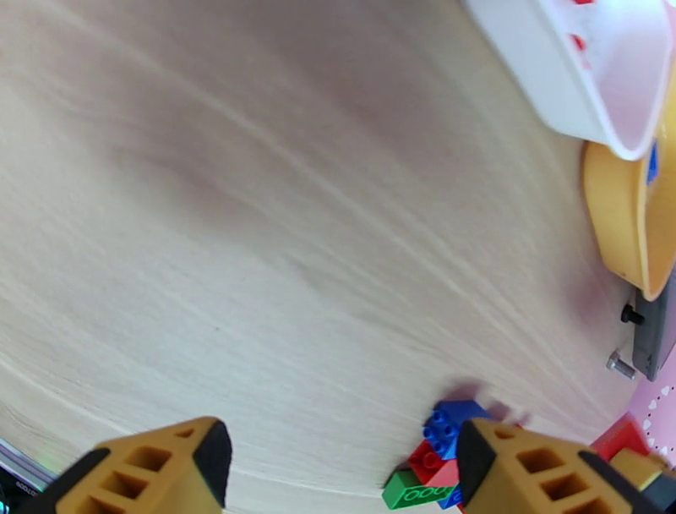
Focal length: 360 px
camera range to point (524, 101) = 18 cm.
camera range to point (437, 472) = 22 cm.
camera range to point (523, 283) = 23 cm.
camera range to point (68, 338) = 14 cm.
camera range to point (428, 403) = 23 cm.
